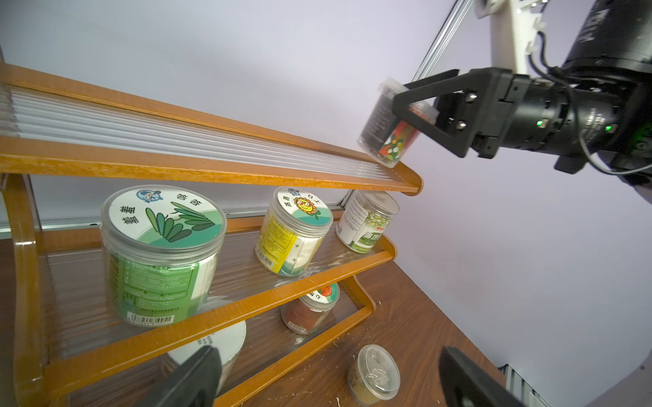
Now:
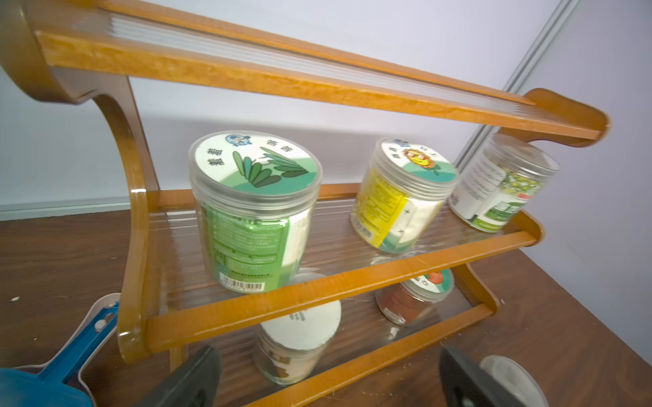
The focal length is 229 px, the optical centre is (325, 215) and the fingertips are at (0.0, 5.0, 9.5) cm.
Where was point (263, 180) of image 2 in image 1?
[175, 235]
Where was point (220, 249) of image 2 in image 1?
[130, 291]
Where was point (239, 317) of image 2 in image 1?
[148, 350]
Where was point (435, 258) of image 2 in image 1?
[322, 278]
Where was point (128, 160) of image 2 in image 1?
[16, 211]
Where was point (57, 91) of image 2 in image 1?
out of view
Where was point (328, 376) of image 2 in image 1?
[236, 391]
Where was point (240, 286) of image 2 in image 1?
[150, 321]
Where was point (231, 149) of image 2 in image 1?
[143, 206]
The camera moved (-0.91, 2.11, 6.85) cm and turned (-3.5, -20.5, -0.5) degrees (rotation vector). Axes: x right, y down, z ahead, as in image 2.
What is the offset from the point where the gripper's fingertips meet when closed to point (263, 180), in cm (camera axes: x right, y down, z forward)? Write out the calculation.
In image 1: (175, 235)
Lens distortion: small, but non-square pixels can throw off triangulation
Estimated depth ~ 14.2 cm
Right of the camera ~ -3.9 cm
Down from the camera ~ -2.0 cm
Offset = (right, down, depth) - fingertips = (-3.9, -2.0, 14.2) - (0.0, 5.0, 9.5) = (-3.9, -7.0, 4.7) cm
If I closed now, would that point be between the fingertips? no
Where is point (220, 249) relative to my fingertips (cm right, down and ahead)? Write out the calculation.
In image 1: (130, 291)
Lens distortion: small
With the camera's turn undone = (130, 291) rotated by (3.5, 20.5, 0.5) degrees = (243, 262)
Parallax in x = 243 - 220 = 23 px
Pixels from centre = 243 - 325 = -82 px
Depth = (focal length * move right - pixels from centre * move ahead) / parallax = (229 * (-0.91) - (-82) * 6.85) / 23 = (-208.39 - (-561.7)) / 23 = 353.31 / 23 = 15.4 cm
Right of the camera ~ -7.1 cm
Down from the camera ~ 2.1 cm
Offset = (right, down, depth) - fingertips = (-7.1, 2.1, 15.4) - (0.0, 5.0, 9.5) = (-7.1, -2.9, 5.9) cm
If I closed now, would that point be between the fingertips? no
